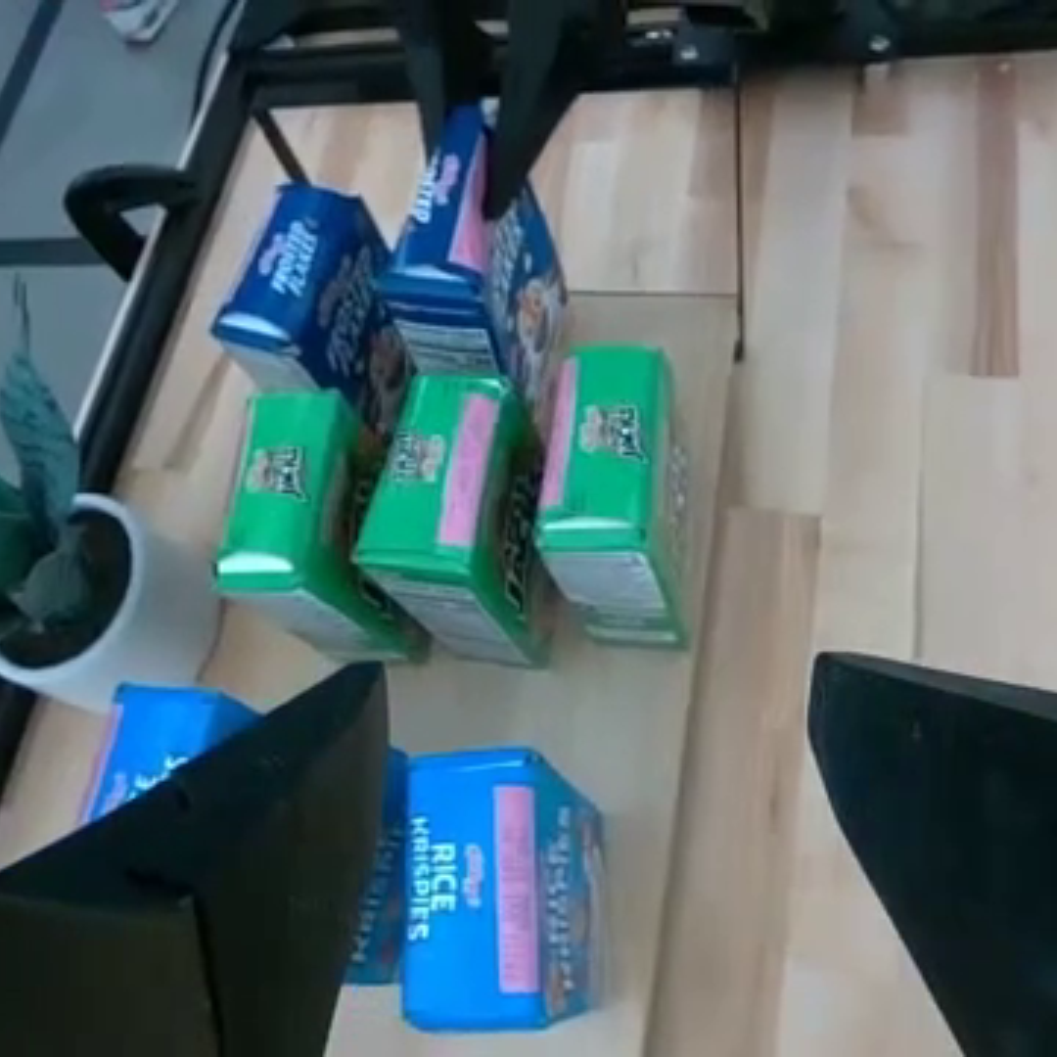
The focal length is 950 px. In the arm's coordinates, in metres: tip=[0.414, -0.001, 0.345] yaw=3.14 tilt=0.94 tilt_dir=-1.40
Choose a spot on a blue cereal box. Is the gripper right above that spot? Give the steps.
Blue cereal box: pixel (503, 967)
Where the gripper would land: (730, 1018)
Gap right in the picture ≈ -0.053 m
Gap up in the picture ≈ -0.002 m
Picture right, in the arm's axes = (cos(yaw), sin(yaw)) = (cos(3.14), sin(3.14)) = (-1.000, 0.002)
Picture up, in the arm's axes = (-sin(yaw), cos(yaw)) = (-0.002, -1.000)
Move = gap right × picture right + gap up × picture up = -0.053 × (-1.000, 0.002) + (-0.002) × (-0.002, -1.000) = (0.053, 0.002) m
New position = tip + move = (0.414, -0.001) + (0.053, 0.002) = (0.467, 0.001) m
Distance to move = √(0.053² + 0.002²) = 0.053 m
Lined up (within 0.02 m)? 0.053 ≥ 0.02, so no
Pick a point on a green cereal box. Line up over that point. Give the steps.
Green cereal box: pixel (612, 497)
Where the gripper would land: (730, 1018)
Gap right in the picture ≈ -0.012 m
Gap up in the picture ≈ 0.131 m
Picture right, in the arm's axes = (cos(yaw), sin(yaw)) = (cos(3.14), sin(3.14)) = (-1.000, 0.002)
Picture up, in the arm's axes = (-sin(yaw), cos(yaw)) = (-0.002, -1.000)
Move = gap right × picture right + gap up × picture up = -0.012 × (-1.000, 0.002) + 0.131 × (-0.002, -1.000) = (0.012, -0.131) m
New position = tip + move = (0.414, -0.001) + (0.012, -0.131) = (0.426, -0.132) m
Distance to move = √(0.012² + (-0.131)²) = 0.132 m
Lined up before the move (within 0.02 m)? 0.132 ≥ 0.02, so no
